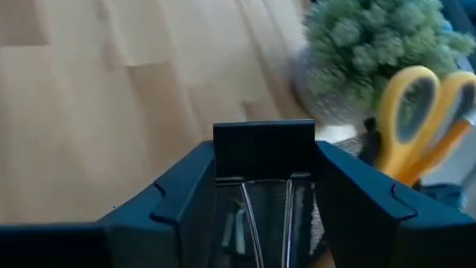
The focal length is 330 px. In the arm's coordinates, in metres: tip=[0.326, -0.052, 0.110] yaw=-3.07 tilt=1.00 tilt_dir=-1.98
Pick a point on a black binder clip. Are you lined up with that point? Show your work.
Black binder clip: at (264, 151)
Going straight down, the gripper lands at: (267, 154)
Gap right in the picture ≈ -0.006 m
Gap up in the picture ≈ -0.003 m
Picture right, in the arm's axes = (cos(yaw), sin(yaw)) = (cos(-3.07), sin(-3.07)) = (-0.997, -0.072)
Picture up, in the arm's axes = (-sin(yaw), cos(yaw)) = (0.072, -0.997)
Move = gap right × picture right + gap up × picture up = -0.006 × (-0.997, -0.072) + (-0.003) × (0.072, -0.997) = (0.006, 0.003) m
Target = tip + move = (0.326, -0.052) + (0.006, 0.003) = (0.332, -0.049) m
Length of the move = √(0.006² + 0.003²) = 0.007 m
Lined up (within 0.02 m)? 0.007 < 0.02, so yes
